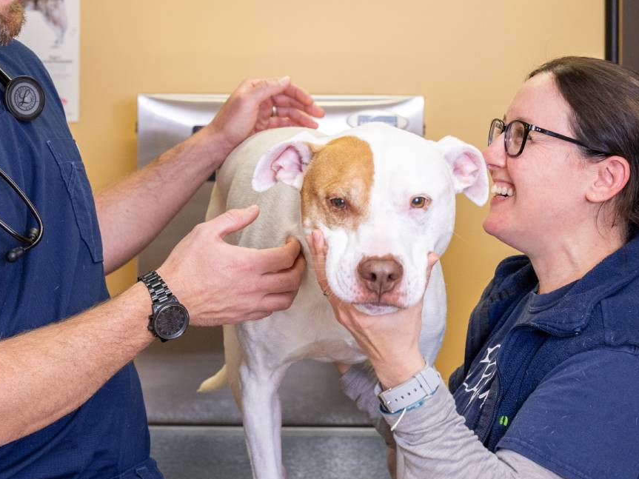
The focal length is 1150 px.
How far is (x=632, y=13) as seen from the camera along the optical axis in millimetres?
2546

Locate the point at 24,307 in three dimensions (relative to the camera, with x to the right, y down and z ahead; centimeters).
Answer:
(-35, 8, 136)

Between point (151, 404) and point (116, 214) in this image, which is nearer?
point (116, 214)

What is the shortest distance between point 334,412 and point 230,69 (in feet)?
2.62

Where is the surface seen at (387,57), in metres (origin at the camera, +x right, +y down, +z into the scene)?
(0.15, -0.41, 2.56)

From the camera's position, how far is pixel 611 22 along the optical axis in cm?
254

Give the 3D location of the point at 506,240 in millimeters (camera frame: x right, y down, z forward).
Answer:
(249, 2, 1549)

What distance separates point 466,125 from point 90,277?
1.29m

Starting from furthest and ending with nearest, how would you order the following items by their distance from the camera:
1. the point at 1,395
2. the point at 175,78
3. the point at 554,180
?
the point at 175,78, the point at 554,180, the point at 1,395

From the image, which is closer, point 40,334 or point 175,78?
point 40,334

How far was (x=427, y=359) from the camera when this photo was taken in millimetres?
1702

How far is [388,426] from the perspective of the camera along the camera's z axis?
5.81 ft

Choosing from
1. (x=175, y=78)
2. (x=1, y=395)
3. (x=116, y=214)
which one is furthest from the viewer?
(x=175, y=78)

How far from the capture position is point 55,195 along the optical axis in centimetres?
145

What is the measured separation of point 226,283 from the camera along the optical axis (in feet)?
4.47

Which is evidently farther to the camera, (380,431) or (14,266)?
(380,431)

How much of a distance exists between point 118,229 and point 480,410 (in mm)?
644

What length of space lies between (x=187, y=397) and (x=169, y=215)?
0.84 m

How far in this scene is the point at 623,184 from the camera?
146 centimetres

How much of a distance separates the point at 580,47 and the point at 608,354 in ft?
4.50

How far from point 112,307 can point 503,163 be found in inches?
21.7

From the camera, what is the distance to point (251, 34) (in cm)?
254

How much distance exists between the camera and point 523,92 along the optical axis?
1.54 metres
